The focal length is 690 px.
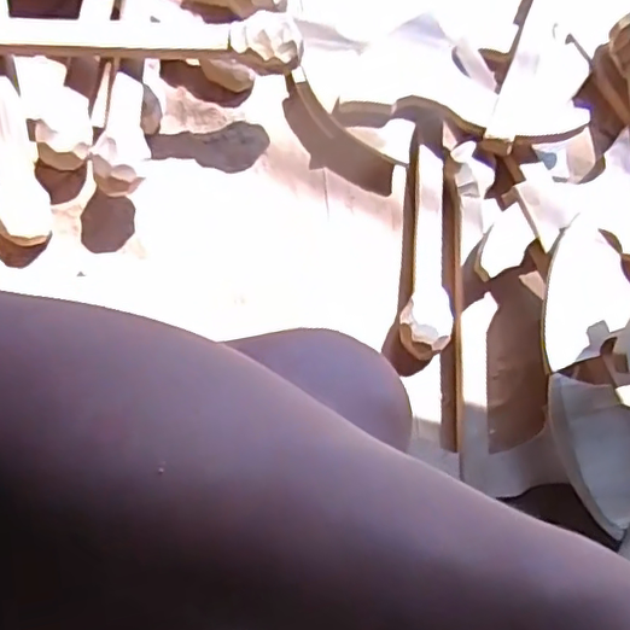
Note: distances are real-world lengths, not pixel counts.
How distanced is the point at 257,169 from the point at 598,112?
37.5cm

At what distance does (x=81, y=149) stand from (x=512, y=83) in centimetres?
43.0

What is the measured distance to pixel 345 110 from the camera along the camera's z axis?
2.373ft

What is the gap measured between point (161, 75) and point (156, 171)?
0.107 m

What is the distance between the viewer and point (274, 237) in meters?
0.768

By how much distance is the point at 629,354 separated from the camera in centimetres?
50.3

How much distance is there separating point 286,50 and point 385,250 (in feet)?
0.711

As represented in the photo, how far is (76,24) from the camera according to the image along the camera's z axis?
0.685 m

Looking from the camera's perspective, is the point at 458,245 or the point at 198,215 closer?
the point at 458,245

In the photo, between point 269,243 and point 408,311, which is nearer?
point 408,311

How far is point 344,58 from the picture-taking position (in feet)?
2.487

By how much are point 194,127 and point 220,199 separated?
0.295 ft

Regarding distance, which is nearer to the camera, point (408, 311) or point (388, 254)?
point (408, 311)

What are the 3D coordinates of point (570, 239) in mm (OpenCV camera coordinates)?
(239, -70, 632)

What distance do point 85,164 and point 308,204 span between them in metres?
0.231

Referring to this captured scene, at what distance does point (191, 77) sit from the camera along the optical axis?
2.610ft

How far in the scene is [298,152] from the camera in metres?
0.779

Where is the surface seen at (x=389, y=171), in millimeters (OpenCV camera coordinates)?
(80, -150, 743)

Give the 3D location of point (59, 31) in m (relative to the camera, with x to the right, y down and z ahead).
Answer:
(-0.232, -0.258, 0.685)

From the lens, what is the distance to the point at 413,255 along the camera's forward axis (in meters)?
0.699

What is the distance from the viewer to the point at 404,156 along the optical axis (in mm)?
728
